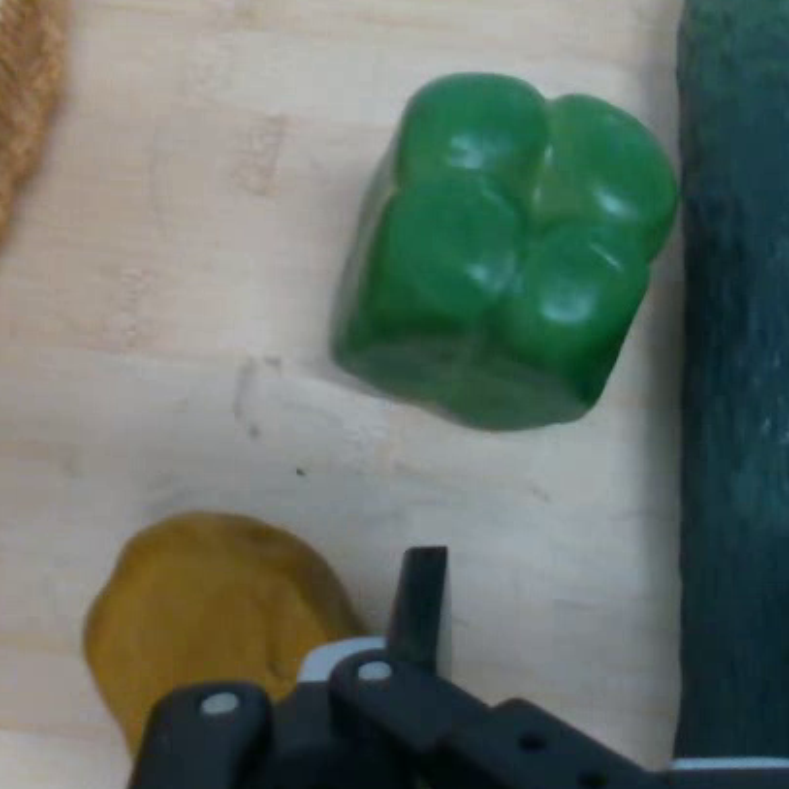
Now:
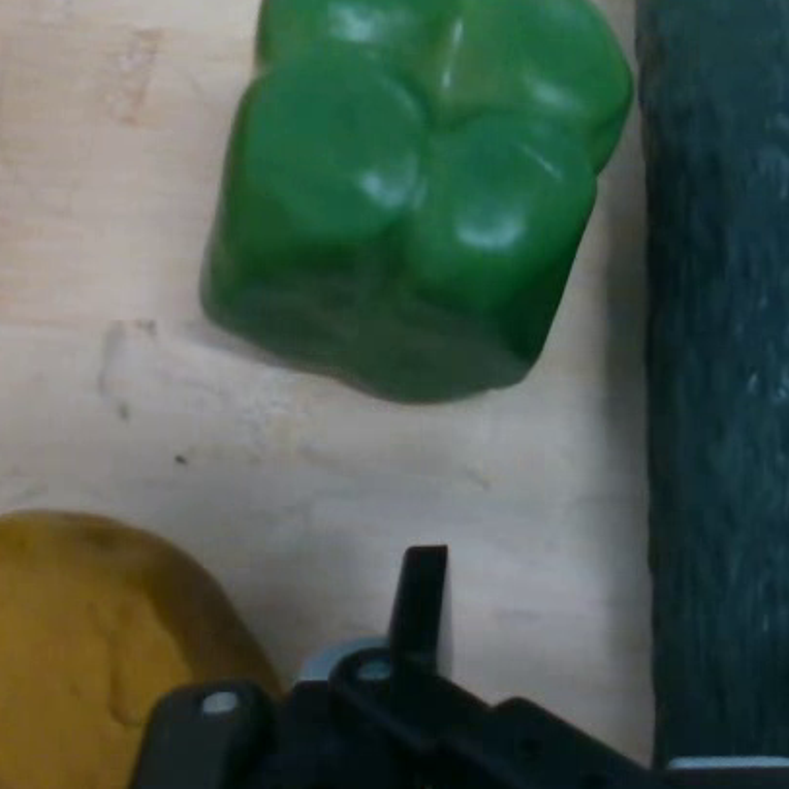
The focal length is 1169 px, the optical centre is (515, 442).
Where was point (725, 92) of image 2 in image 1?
[751, 192]
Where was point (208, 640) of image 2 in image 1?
[336, 617]
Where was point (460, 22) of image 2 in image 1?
[550, 148]
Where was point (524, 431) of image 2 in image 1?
[579, 456]
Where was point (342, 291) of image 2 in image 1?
[449, 350]
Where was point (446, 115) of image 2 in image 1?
[538, 222]
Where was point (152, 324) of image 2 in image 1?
[278, 361]
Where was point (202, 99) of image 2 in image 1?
[319, 175]
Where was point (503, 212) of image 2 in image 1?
[577, 295]
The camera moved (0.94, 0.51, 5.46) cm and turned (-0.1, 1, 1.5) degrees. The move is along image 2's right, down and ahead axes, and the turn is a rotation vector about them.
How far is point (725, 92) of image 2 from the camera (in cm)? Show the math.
Same point in image 1: (751, 192)
Lens distortion: small
With the camera's turn undone = (751, 192) rotated by (0.1, -1, -1.5) degrees = (723, 185)
Disparity in y = 185 − 92 = 93 px
Pixels from centre = 185 − 442 = -257 px
Depth = (focal length × move down − pixels from centre × move ahead) / disparity = (1169 × 0.51 − (-257) × 5.46) / 93 = (596.19 − (-1403.22)) / 93 = 1999.41 / 93 = 21.5 cm
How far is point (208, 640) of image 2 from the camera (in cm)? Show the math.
Same point in image 1: (336, 617)
Lens distortion: small
With the camera's turn undone = (336, 617) rotated by (0.1, -1, -1.5) degrees = (320, 620)
Disparity in x = 320 − 208 = 112 px
Pixels from centre = 320 − 515 = -195 px
Depth = (focal length × move right − pixels from centre × move ahead) / disparity = (1169 × 0.94 − (-195) × 5.46) / 112 = (1098.86 − (-1064.7)) / 112 = 2163.56 / 112 = 19.3 cm
